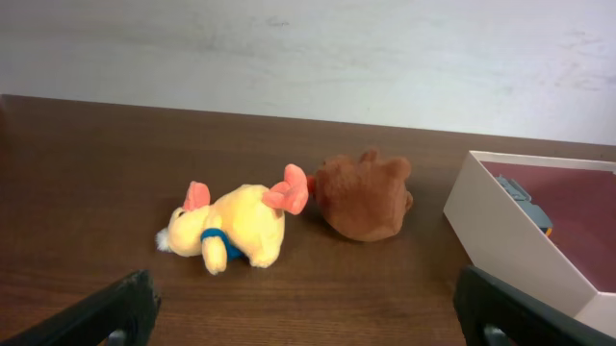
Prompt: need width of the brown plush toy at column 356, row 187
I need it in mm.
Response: Somewhere near 104 mm.

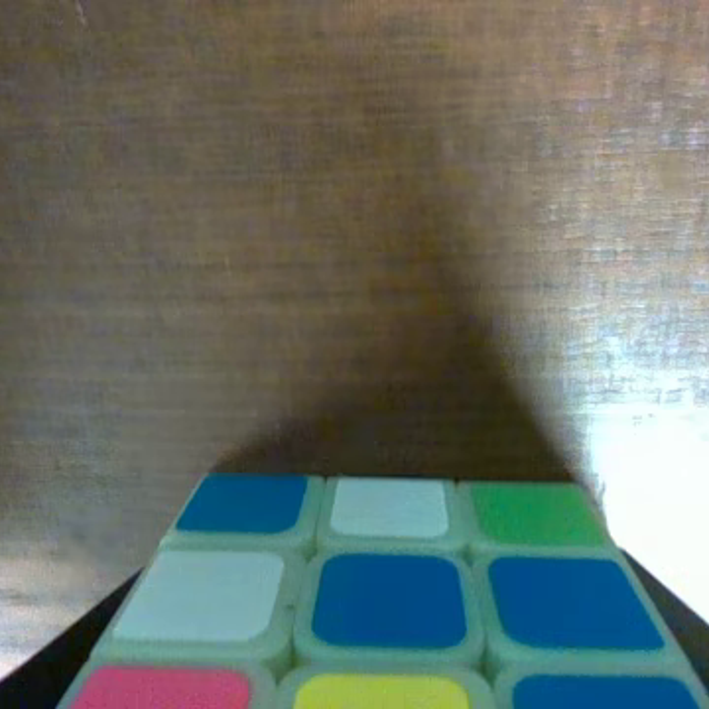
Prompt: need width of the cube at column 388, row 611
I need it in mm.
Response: Somewhere near 19 mm.

